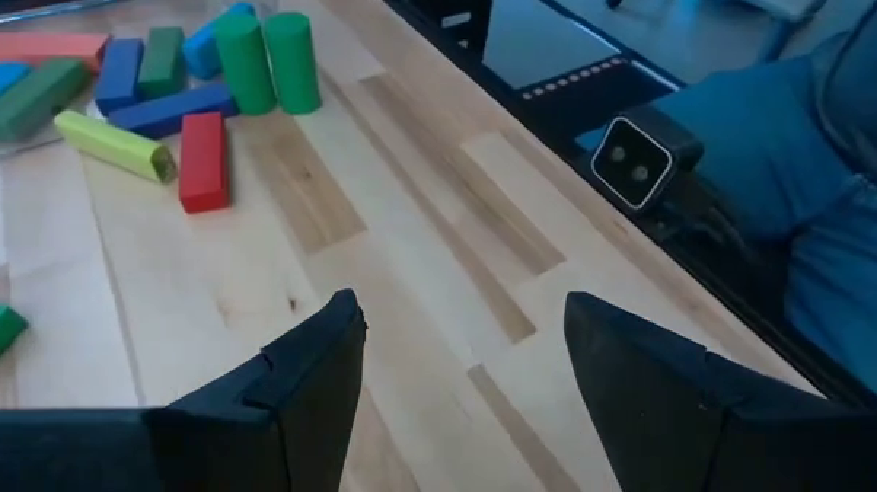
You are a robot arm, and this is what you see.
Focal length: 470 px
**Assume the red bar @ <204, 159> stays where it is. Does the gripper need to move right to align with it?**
No.

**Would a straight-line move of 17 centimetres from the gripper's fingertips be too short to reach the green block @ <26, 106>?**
Yes.

